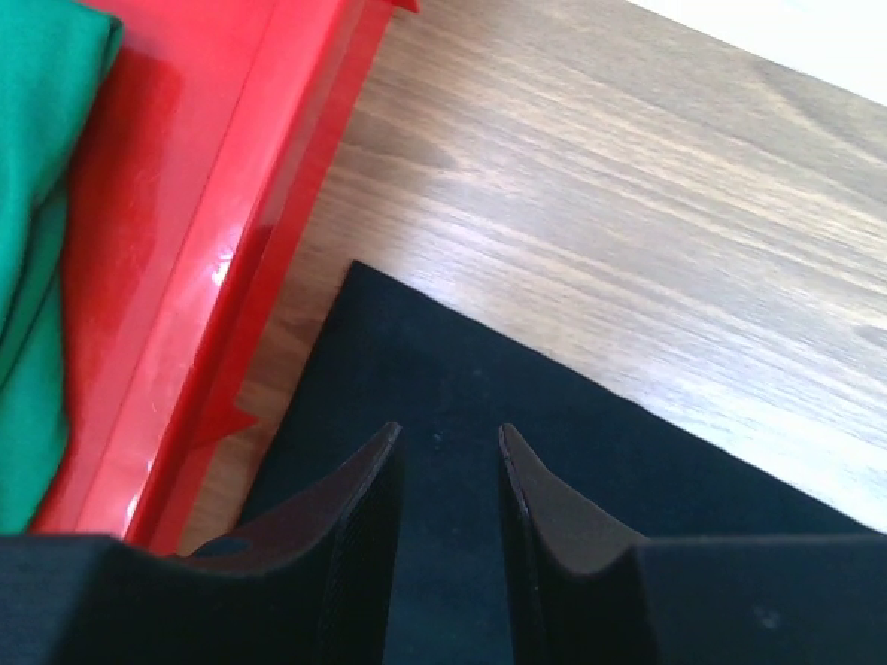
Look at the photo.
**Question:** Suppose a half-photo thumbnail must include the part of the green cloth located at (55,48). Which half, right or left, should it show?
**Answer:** left

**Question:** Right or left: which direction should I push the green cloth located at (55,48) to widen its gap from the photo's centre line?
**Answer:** left

